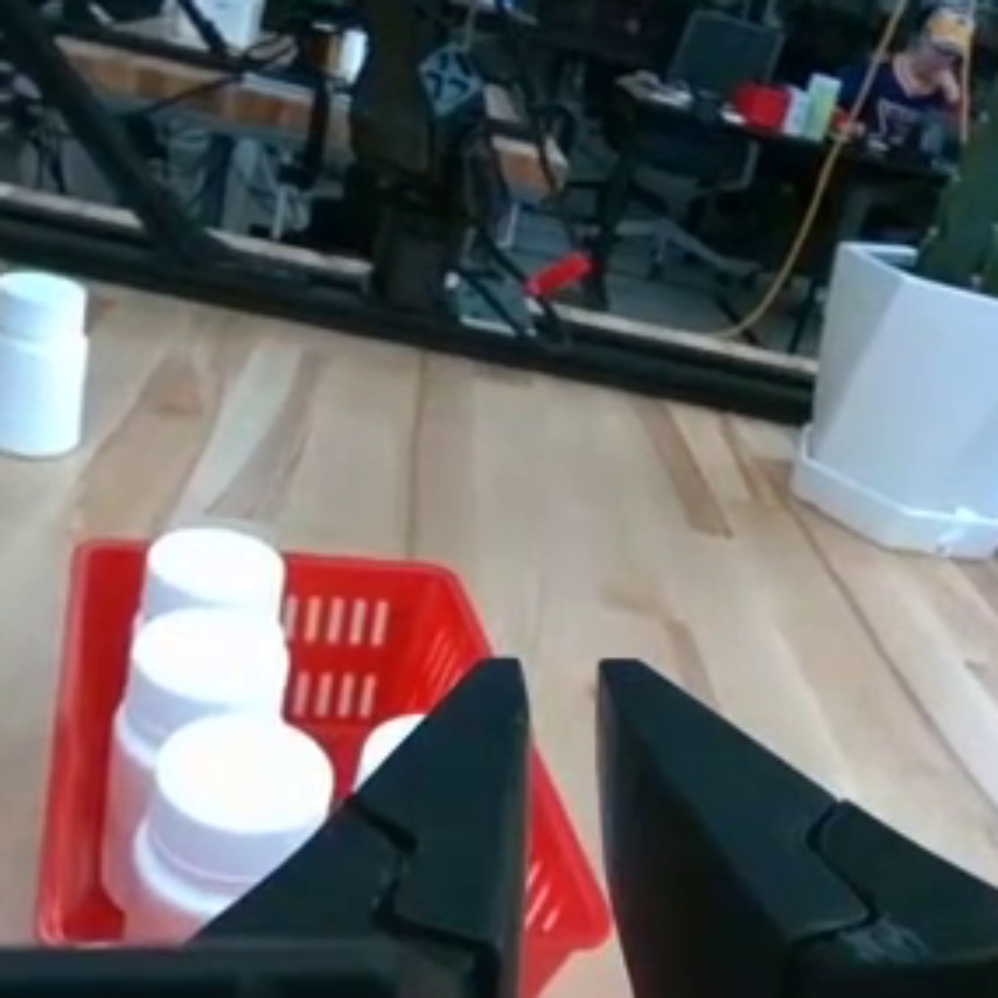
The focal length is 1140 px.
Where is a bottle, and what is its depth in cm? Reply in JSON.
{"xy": [246, 775], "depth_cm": 23.0}
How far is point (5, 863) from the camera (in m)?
0.292
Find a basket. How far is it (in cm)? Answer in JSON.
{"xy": [386, 635], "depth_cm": 35.8}
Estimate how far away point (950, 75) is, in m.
3.458
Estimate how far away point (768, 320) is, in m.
3.552
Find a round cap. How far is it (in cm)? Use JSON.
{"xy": [215, 569], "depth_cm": 29.7}
